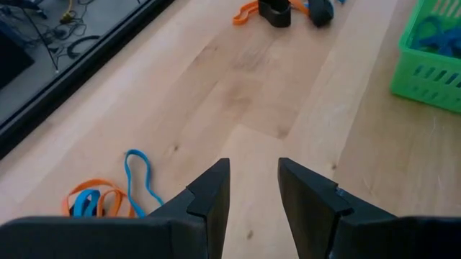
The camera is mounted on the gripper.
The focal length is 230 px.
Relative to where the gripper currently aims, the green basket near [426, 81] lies six inches to the right and one inch up.
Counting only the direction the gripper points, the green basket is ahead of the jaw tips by three inches.
